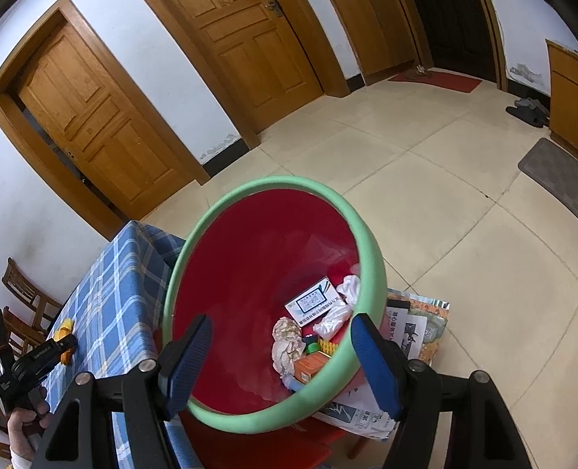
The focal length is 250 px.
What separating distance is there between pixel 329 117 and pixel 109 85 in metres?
1.63

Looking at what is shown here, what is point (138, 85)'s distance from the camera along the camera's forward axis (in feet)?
3.67

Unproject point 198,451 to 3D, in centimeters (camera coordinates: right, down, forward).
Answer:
(-6.9, 16.7, 12.3)

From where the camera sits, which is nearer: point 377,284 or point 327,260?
point 377,284

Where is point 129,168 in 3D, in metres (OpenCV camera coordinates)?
(-1.277, -0.562, 1.624)

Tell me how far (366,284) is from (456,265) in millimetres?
659

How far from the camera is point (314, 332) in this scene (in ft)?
1.28

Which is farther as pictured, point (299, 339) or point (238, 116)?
point (238, 116)

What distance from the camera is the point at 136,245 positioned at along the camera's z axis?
330 millimetres

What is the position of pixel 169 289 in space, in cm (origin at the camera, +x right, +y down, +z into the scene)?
(-14.6, 6.5, 26.7)

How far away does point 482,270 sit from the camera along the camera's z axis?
561mm

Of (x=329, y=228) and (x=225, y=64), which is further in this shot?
(x=225, y=64)

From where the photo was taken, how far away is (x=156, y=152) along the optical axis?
1629 mm

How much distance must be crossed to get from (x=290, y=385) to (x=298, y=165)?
3.868 feet

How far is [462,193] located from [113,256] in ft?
3.51

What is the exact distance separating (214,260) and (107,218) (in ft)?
6.23

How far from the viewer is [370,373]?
82mm

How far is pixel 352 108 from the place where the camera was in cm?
154.2

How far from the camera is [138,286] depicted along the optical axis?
25.0 centimetres

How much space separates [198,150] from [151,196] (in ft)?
2.13

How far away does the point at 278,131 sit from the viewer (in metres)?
1.76

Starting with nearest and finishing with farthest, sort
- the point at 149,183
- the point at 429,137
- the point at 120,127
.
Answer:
the point at 429,137 → the point at 120,127 → the point at 149,183

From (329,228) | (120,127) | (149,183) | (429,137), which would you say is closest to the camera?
(329,228)
